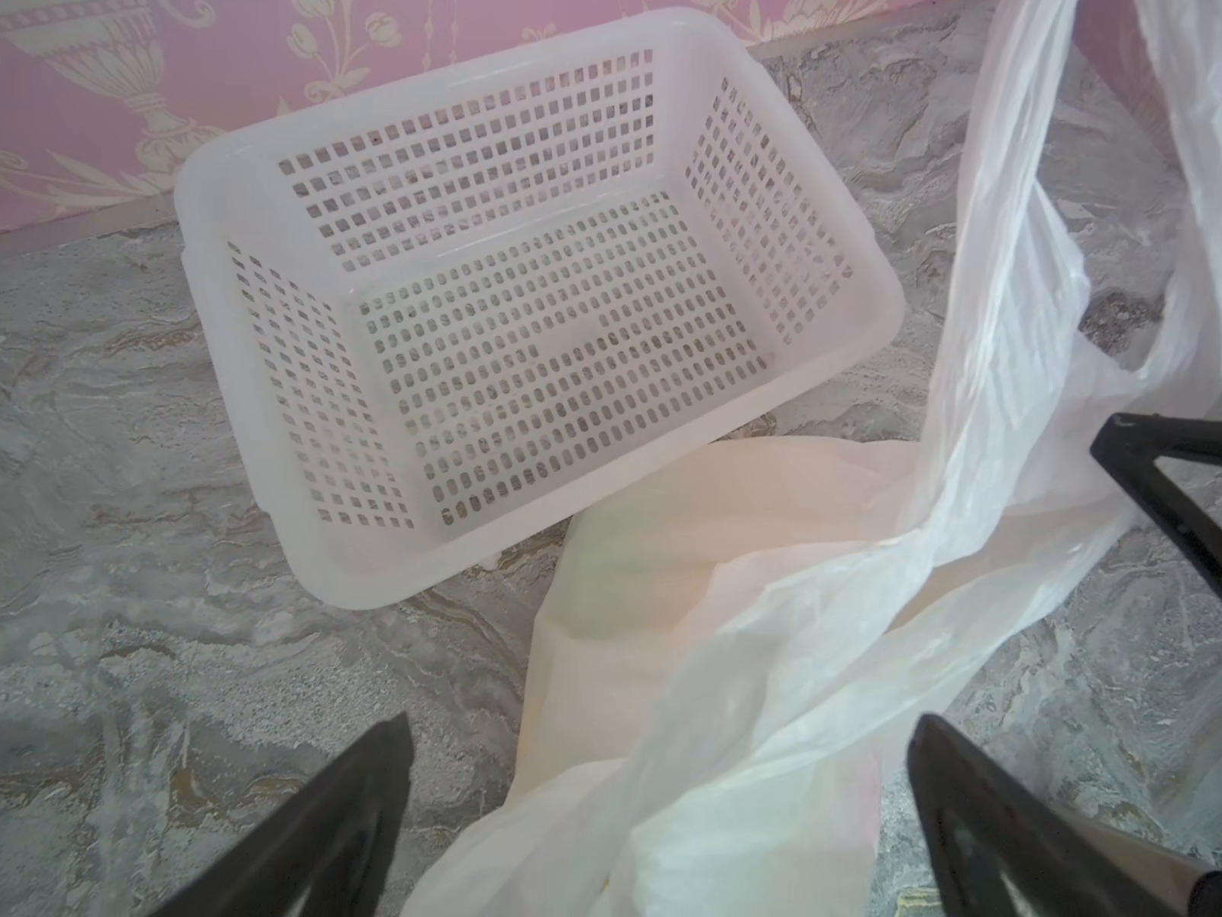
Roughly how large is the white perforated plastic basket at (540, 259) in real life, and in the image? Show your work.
Real size ≈ 35.7 cm
Edge pixels: (228, 410), (799, 122)
Size in the image = √((799 − 228)² + (410 − 122)²) = 640 px
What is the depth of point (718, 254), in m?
0.415
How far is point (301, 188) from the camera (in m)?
0.319
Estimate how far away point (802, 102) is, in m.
0.485
